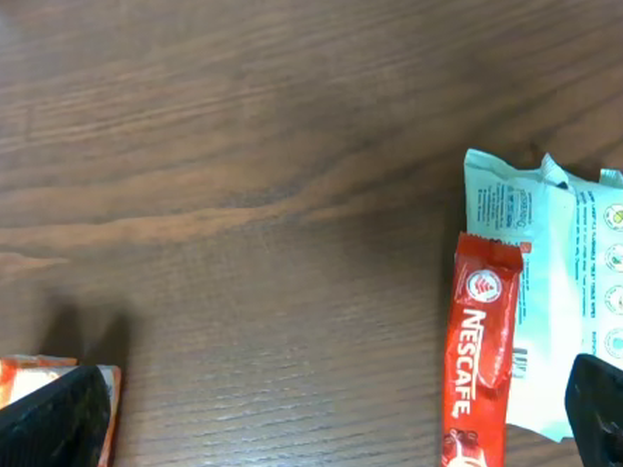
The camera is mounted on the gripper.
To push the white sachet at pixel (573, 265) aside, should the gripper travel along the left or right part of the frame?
right
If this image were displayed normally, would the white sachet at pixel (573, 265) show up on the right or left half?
right
